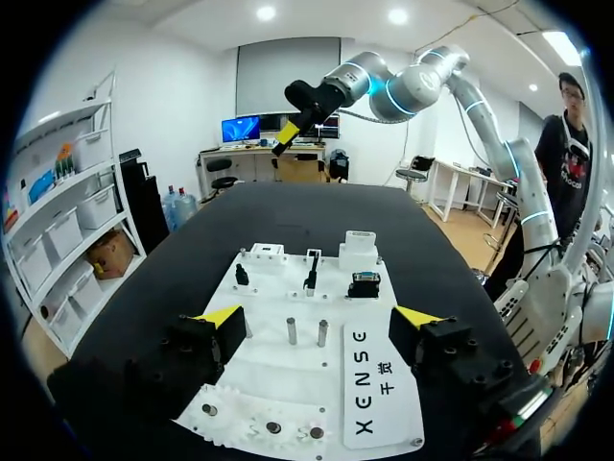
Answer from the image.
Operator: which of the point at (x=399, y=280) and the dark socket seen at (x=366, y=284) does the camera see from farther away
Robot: The point at (x=399, y=280) is the farther one.
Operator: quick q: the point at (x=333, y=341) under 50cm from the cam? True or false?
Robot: true
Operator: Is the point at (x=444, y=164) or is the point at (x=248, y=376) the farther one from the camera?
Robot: That would be the point at (x=444, y=164).
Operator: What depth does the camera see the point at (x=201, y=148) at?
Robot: Around 221.2cm.
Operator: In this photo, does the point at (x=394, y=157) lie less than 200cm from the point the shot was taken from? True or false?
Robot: false
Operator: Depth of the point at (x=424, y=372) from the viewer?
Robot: The depth is 6.0cm.
